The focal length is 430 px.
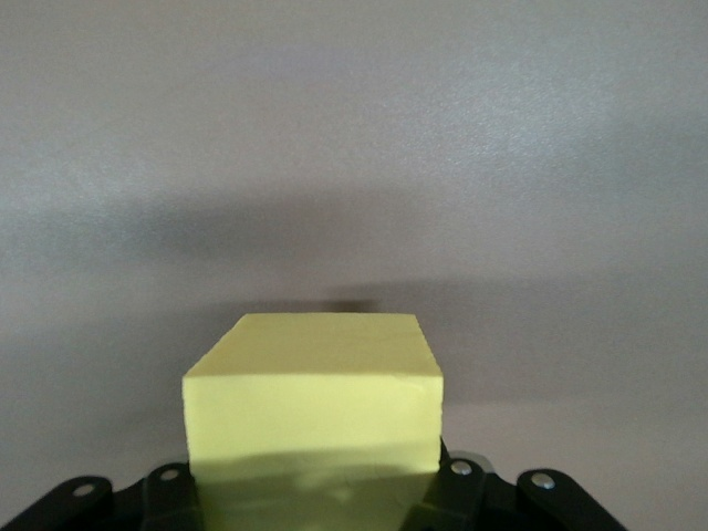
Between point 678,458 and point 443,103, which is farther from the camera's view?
point 678,458

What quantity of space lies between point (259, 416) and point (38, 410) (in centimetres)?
18.3

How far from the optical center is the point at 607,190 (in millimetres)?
187

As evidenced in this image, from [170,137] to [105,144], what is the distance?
30 millimetres

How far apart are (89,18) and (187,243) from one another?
4.00 inches

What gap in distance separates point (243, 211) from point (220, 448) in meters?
0.11

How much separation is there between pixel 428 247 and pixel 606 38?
113 mm

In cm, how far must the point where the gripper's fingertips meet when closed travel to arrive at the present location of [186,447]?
9.8

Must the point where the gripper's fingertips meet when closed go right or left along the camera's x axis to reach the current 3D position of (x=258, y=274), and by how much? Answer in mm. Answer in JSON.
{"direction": "left", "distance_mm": 35}

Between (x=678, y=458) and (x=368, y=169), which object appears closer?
(x=368, y=169)

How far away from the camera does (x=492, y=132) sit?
0.18 metres

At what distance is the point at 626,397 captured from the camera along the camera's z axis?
0.677 feet

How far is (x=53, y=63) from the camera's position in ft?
0.60

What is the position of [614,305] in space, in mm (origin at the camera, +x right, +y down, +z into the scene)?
(120, 18, 198)

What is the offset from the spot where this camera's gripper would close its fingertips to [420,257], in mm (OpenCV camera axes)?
(40, -64, 31)

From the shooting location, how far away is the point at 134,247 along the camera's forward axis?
197 mm

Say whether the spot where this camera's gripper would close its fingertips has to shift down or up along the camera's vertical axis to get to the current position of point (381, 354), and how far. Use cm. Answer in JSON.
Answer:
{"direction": "up", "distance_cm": 3.6}

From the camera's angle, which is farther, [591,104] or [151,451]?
[151,451]

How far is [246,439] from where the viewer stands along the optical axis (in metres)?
0.10

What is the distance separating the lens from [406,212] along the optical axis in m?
0.19

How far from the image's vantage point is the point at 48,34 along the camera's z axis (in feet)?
0.59

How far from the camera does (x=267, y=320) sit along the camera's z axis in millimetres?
153

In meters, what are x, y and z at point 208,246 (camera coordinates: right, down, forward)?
(-0.068, -0.010, 0.196)

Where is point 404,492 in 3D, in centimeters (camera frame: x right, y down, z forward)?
(1.2, 5.6, 10.6)

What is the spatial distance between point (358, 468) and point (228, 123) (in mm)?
149
